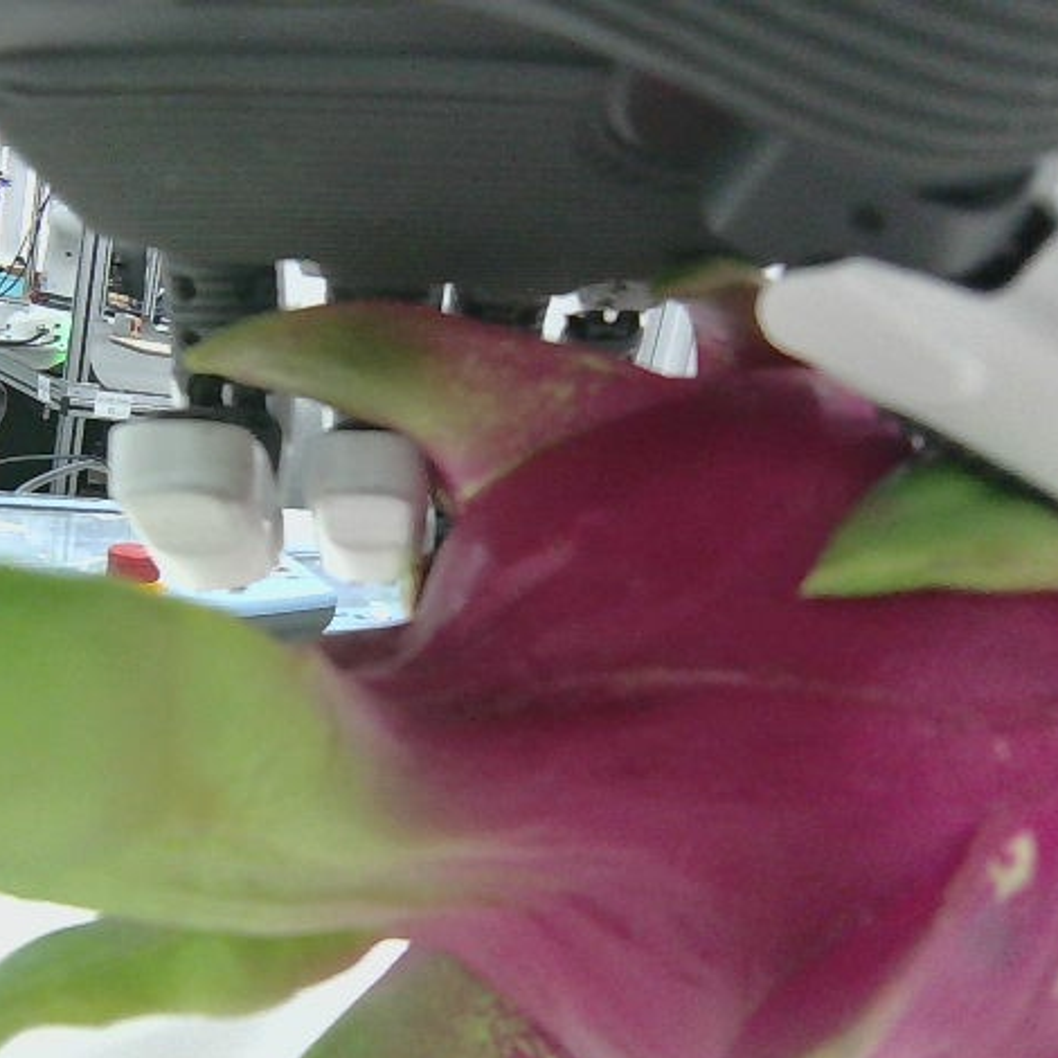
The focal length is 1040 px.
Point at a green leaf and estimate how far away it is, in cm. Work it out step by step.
Location: (106, 969)
Opposite edges: (77, 925), (101, 1026)
Size in pixels = √((101 - 77)² + (1026 - 925)²) = 104 px
Real size ≈ 1.1 cm
Distance from the camera = focal length · real size / size in pixels = 1040 · 1.1 / 104 = 11.0 cm
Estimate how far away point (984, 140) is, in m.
0.07
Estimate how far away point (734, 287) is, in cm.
9.6
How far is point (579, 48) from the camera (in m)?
0.07
